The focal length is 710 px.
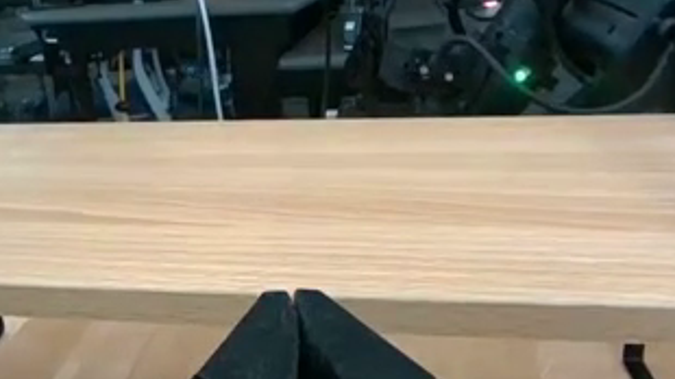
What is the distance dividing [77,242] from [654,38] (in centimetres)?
39.8

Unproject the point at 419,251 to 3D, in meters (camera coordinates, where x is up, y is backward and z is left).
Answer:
(-0.020, -0.238, -0.026)

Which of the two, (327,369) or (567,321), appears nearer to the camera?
(327,369)

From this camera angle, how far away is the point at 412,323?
0.208 meters

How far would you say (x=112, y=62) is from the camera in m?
1.328

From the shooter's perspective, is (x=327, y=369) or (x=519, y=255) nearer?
(x=327, y=369)

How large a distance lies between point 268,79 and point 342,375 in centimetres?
108.4

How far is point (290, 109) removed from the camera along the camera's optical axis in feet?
3.771

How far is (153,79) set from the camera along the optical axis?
1.264m

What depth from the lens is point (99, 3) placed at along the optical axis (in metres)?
1.281

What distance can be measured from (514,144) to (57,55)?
1103 mm

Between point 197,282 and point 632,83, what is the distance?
38.7cm

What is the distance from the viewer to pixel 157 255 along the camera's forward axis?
234 millimetres

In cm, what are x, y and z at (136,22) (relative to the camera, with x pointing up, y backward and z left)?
(28.1, -115.4, 34.0)

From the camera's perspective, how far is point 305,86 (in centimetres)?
112.2

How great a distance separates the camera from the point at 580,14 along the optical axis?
52.6 centimetres

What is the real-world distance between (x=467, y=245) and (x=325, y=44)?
0.927m

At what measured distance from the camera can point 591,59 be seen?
520mm

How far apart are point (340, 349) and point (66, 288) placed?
6.13 inches

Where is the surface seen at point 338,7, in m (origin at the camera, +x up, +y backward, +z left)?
(0.328, -1.293, 0.003)
